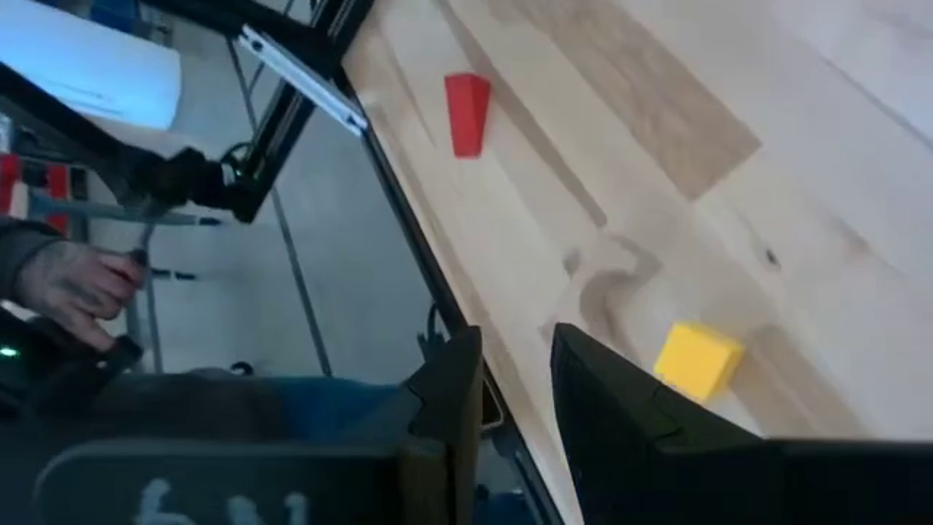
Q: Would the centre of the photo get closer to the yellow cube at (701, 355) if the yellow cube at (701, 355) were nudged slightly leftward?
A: yes
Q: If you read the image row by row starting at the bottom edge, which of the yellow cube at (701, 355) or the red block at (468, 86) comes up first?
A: the yellow cube
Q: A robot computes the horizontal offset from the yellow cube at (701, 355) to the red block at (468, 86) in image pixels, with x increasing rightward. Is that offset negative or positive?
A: negative
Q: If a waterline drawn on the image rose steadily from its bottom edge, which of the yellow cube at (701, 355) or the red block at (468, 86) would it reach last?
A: the red block
